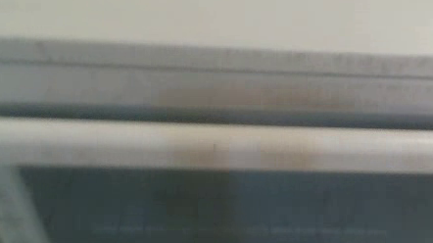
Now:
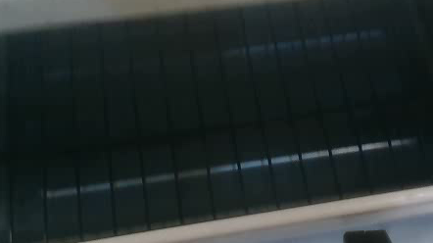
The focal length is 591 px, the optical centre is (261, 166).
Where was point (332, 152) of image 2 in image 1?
[321, 231]
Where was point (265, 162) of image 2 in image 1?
[267, 231]
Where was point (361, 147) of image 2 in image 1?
[346, 231]
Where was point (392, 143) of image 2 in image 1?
[370, 231]
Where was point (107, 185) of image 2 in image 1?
[139, 230]
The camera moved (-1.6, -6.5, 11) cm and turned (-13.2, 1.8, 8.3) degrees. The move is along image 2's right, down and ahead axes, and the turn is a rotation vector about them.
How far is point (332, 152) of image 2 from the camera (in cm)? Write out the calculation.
Match in image 1: (321, 231)
Lens distortion: small
With the camera's turn undone = (321, 231) rotated by (13.2, -1.8, -8.3) degrees = (301, 87)
Disparity in y = 87 - 152 = -65 px
Pixels from centre = 87 - 166 = -79 px
Depth = (focal length * move down - pixels from centre * move ahead) / disparity = (591 * (-6.5) - (-79) * 11) / (-65) = (-3841.5 - (-869)) / (-65) = -2972.5 / (-65) = 45.7 cm
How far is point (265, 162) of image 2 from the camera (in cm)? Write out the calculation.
Match in image 1: (267, 231)
Lens distortion: small
With the camera's turn undone = (267, 231) rotated by (13.2, -1.8, -8.3) degrees = (248, 95)
Disparity in y = 95 - 162 = -67 px
Pixels from centre = 95 - 166 = -71 px
Depth = (focal length * move down - pixels from centre * move ahead) / disparity = (591 * (-6.5) - (-71) * 11) / (-67) = (-3841.5 - (-781)) / (-67) = -3060.5 / (-67) = 45.7 cm
